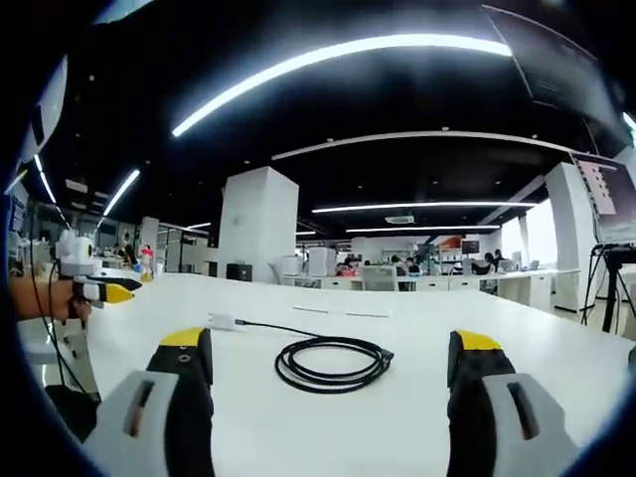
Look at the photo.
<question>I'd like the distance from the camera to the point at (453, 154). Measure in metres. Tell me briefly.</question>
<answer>Close to 2.87 m.</answer>
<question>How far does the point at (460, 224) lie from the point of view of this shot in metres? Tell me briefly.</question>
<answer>Somewhere near 5.30 m.</answer>
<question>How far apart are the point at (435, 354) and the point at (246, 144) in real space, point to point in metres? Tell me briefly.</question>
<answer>~3.48 m</answer>
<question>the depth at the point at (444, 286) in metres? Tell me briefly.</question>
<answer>It's 2.17 m away.</answer>
